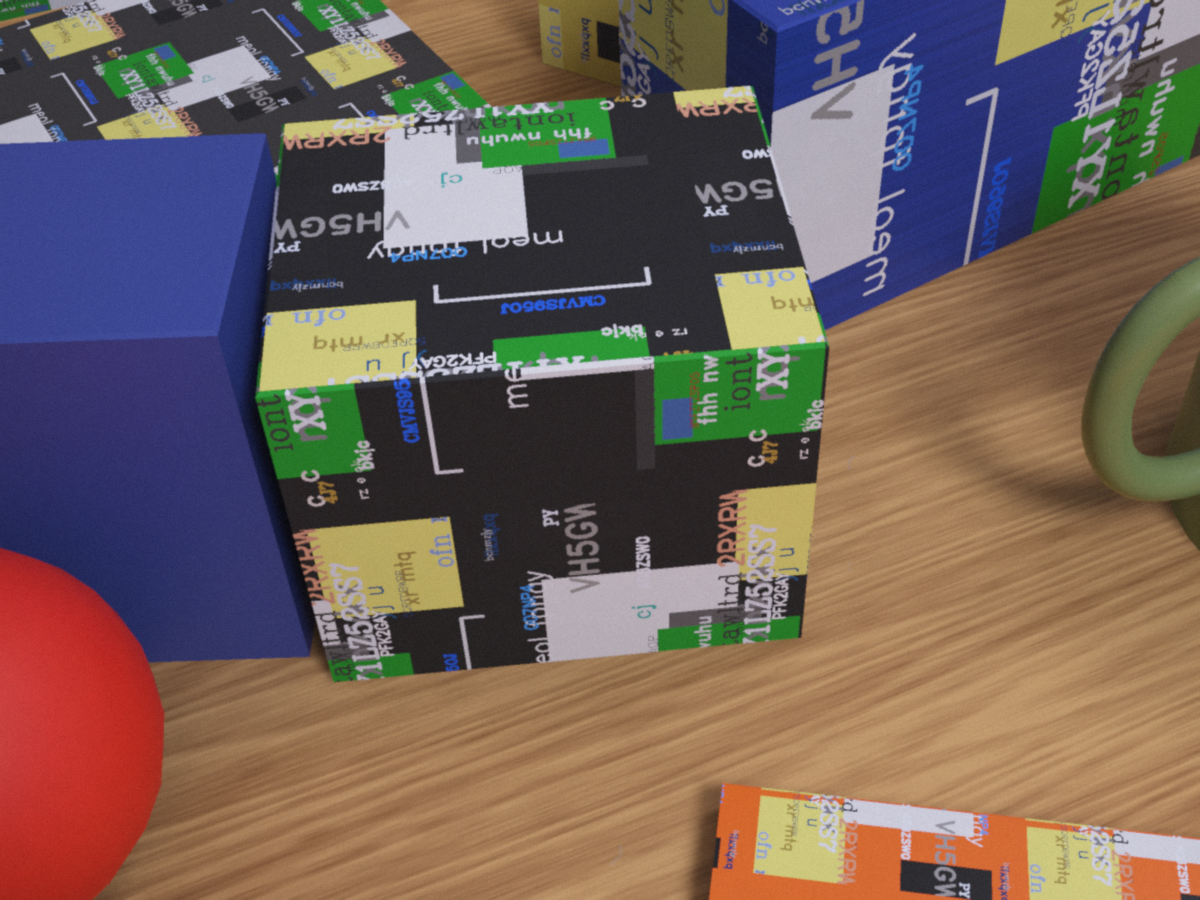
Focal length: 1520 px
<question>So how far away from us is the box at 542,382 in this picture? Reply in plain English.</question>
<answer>It's about 27.5cm away.</answer>
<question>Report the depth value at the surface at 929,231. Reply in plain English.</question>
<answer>Depth: 40.6cm.</answer>
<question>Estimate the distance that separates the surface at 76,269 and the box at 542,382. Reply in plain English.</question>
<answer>Around 9.0cm, point to point.</answer>
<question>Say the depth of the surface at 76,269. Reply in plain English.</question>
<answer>It's roughly 28.3cm from the lens.</answer>
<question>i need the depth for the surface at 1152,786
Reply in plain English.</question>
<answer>30.9cm.</answer>
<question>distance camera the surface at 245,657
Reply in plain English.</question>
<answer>That's 33.8cm.</answer>
